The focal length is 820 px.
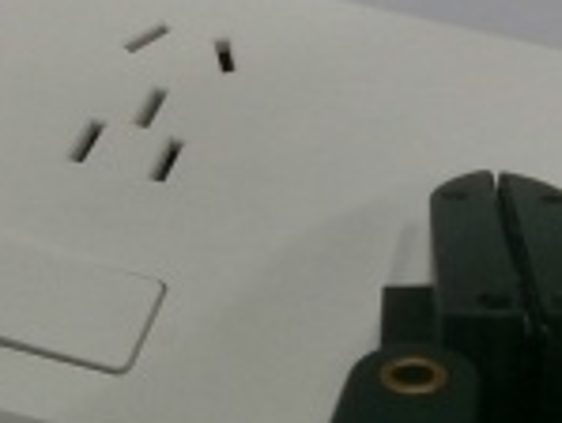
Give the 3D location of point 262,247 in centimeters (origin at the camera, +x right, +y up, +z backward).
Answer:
(-0.2, -0.5, -11.6)

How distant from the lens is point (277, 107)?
0.132m

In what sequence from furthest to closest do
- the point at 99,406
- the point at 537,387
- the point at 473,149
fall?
the point at 473,149
the point at 99,406
the point at 537,387

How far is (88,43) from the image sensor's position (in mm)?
140

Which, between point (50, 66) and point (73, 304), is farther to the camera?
point (50, 66)

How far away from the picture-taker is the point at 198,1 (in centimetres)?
14.6

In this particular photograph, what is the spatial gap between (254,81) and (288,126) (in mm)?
11

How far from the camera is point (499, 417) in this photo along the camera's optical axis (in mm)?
77

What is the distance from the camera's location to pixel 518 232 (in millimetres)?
88

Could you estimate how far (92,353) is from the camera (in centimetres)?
10.8

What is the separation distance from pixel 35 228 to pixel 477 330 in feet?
0.224

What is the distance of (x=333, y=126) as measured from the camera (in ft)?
0.423

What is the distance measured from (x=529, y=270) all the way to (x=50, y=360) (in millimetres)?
61

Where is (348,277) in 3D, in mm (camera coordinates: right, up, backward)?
(10, -9, -113)

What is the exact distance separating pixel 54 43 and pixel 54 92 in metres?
0.011

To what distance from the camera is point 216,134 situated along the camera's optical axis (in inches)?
5.07

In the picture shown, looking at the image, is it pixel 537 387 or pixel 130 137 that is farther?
pixel 130 137

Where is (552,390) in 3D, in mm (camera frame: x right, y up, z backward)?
(25, -17, -74)

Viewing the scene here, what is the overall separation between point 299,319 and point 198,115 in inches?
1.55

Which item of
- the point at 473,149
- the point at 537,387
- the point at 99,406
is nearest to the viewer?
the point at 537,387

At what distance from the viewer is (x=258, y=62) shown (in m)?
0.138

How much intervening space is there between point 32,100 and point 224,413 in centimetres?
6.1

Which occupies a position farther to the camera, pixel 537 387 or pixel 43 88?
pixel 43 88
